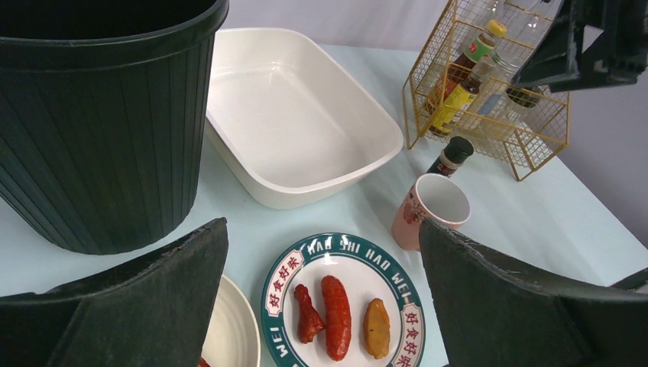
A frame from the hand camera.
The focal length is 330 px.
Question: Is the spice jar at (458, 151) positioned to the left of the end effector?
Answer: nope

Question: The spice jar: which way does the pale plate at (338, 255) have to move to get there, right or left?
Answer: right

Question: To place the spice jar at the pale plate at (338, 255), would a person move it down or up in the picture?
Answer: down

